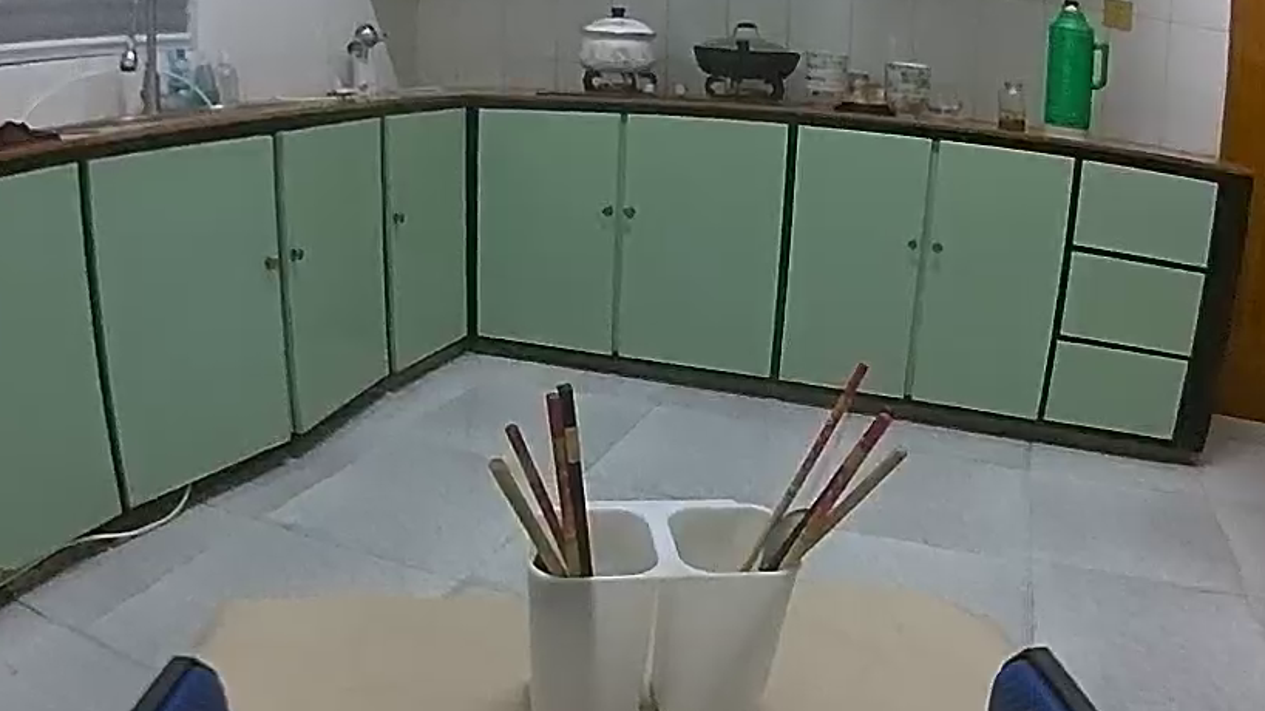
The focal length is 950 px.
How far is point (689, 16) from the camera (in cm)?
280.6
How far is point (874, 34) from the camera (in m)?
2.607
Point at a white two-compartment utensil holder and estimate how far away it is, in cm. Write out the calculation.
Position in the image: (671, 622)
Endpoints: (531, 617), (785, 614)
Apparent size = √((785 - 531)² + (617 - 614)²) = 254 px
Physical size ≈ 14.0 cm
Depth = focal length · physical size / apparent size = 950 · 14.0 / 254 = 52.4 cm
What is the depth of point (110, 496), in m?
1.632
